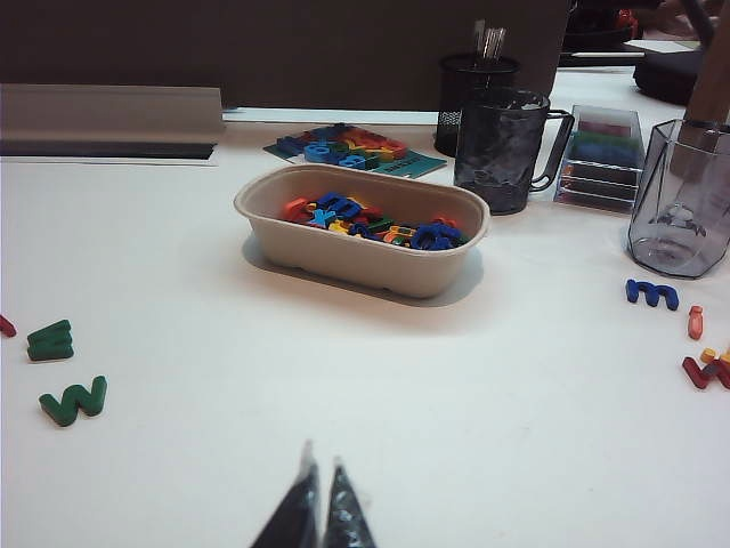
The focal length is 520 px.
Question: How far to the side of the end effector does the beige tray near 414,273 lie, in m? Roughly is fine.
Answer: right: 0.03

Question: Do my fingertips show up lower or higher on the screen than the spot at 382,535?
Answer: higher

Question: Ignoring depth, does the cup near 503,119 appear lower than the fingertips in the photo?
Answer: no

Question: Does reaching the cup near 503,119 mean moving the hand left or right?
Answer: right

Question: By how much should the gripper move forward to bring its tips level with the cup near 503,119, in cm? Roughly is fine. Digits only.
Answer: 38

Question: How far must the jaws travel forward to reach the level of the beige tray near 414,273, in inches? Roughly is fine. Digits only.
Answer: 9

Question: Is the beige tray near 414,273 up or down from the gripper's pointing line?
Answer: down

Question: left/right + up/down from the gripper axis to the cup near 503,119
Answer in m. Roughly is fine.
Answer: right: 0.11, down: 0.04

